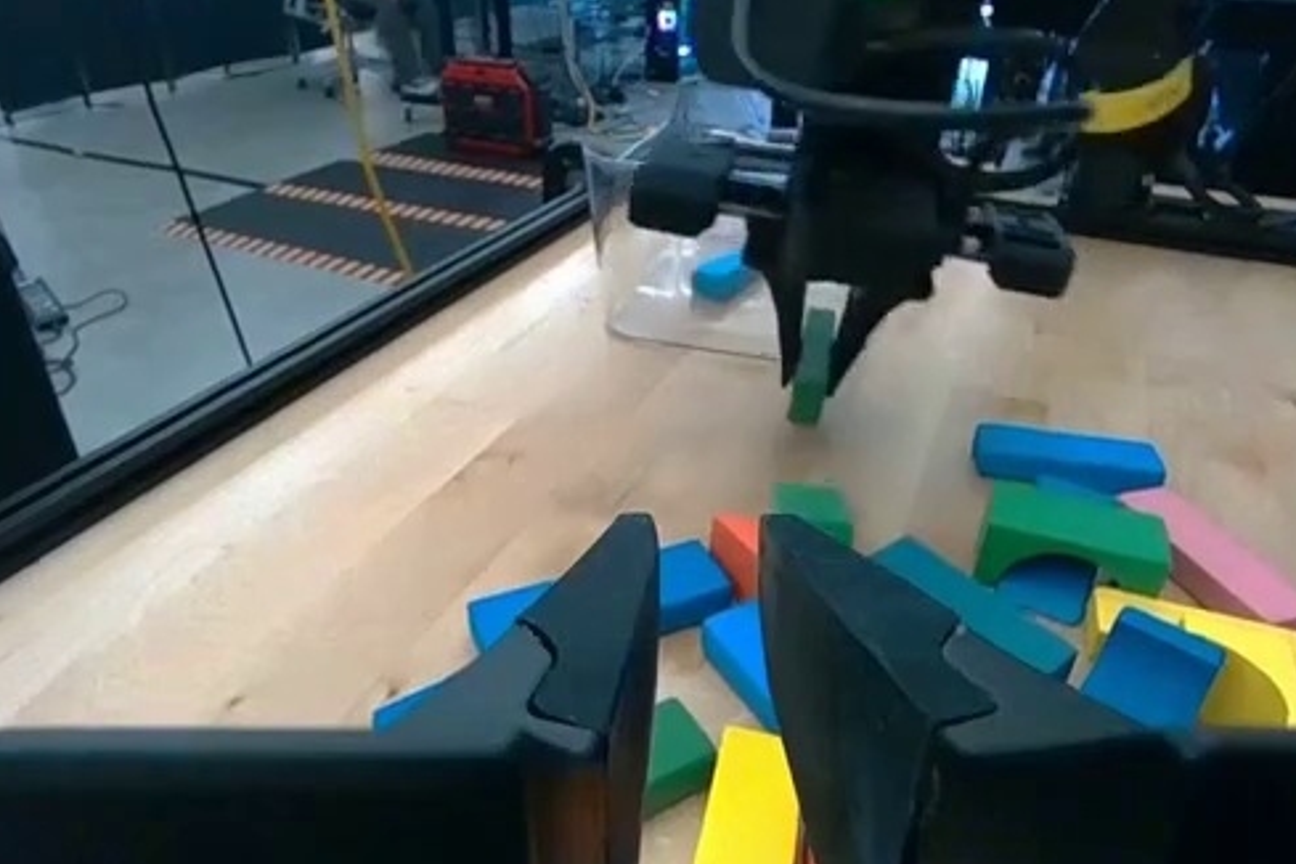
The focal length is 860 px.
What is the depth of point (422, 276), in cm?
53.1
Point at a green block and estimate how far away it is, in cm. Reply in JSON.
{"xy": [1040, 523], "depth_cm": 30.9}
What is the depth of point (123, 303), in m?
2.560
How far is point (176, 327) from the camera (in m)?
2.412
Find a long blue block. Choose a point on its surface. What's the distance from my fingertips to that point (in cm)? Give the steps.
Where the fingertips would meet: pixel (699, 567), depth ≈ 11.0 cm
Long blue block: pixel (915, 557), depth ≈ 31.5 cm
Ahead = object depth - fingertip depth = 31.5 - 11.0 = 20.5 cm
Right of the fingertips ≈ 9.9 cm
Down from the fingertips ≈ 3.3 cm
Distance = √(ahead² + right² + down²) = √(20.5² + 9.9² + 3.3²) = 23.0 cm
